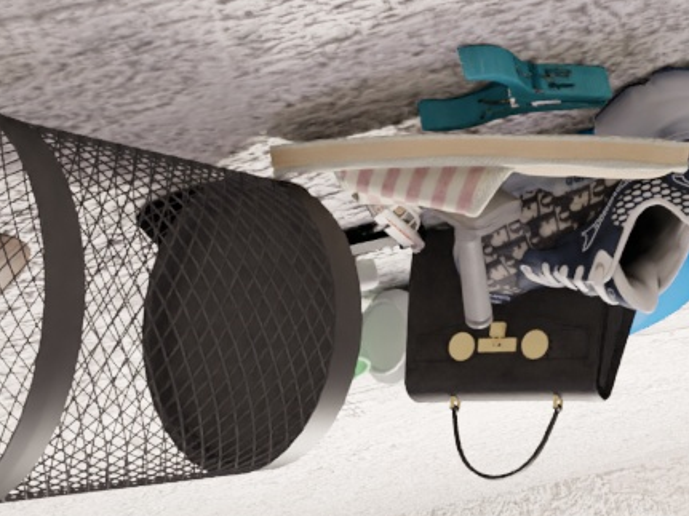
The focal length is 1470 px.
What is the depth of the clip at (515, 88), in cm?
89.5
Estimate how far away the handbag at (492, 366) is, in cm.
113.2
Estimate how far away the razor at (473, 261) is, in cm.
102.8
